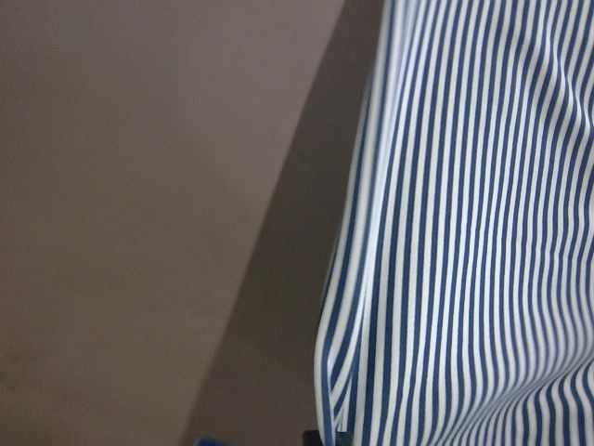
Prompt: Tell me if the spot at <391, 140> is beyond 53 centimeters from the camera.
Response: nope

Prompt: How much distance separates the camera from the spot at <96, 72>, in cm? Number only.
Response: 22.6

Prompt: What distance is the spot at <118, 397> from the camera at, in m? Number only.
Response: 0.220

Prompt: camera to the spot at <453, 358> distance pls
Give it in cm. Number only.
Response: 22.4

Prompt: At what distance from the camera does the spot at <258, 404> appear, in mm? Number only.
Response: 224

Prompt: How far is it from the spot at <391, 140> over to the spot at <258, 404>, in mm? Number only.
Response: 154

